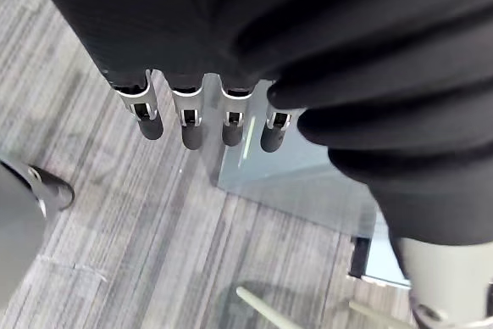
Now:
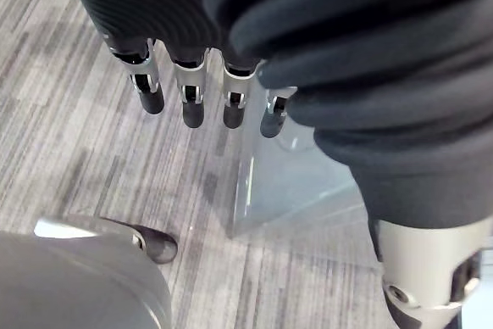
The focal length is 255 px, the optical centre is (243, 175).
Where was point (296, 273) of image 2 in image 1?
[261, 220]
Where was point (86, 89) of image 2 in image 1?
hidden
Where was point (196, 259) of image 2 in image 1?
[182, 198]
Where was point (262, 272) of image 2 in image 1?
[234, 216]
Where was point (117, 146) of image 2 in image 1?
hidden
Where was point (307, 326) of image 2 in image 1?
[262, 260]
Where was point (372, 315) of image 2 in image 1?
[308, 257]
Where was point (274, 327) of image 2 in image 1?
[237, 259]
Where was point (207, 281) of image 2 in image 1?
[190, 217]
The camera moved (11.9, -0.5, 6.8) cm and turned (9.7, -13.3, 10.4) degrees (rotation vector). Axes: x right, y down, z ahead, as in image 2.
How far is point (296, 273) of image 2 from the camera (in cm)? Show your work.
Match in image 1: (261, 220)
Lens distortion: small
Without the rotation = (261, 220) rotated by (-9.7, 13.3, -10.4) degrees = (338, 260)
Parallax in x = 338 - 296 = 42 px
Pixels from centre = 338 - 243 = 95 px
Depth = (focal length × move right - pixels from centre × move ahead) / parallax = (255 × 11.9 - 95 × 6.8) / 42 = (3034.5 - 646) / 42 = 2388.5 / 42 = 56.9 cm
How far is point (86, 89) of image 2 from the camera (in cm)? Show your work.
Match in image 1: hidden, so can't triangulate
Depth by eye ≈ 60.8 cm
